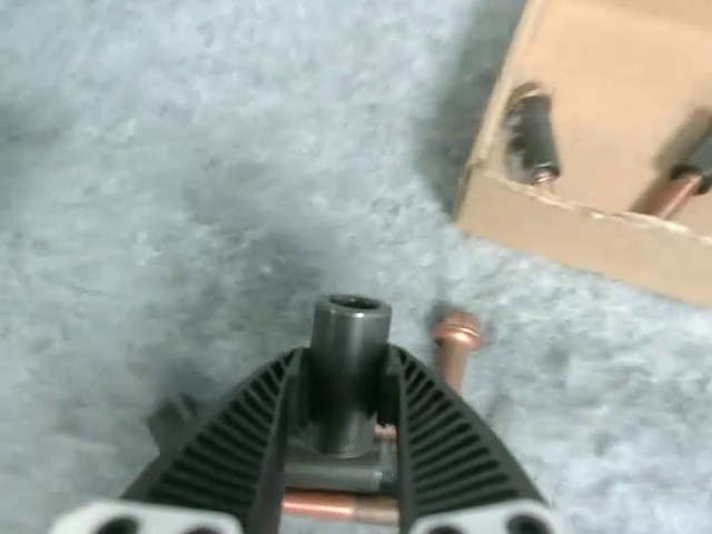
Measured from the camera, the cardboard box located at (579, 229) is 19.4 centimeters away.
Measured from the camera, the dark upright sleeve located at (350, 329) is 11.7 centimeters away.
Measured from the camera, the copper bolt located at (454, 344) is 19.7 centimeters away.
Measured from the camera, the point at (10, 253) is 22.5 centimeters away.
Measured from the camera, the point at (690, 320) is 20.9 centimeters away.
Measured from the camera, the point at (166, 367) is 20.4 centimeters away.
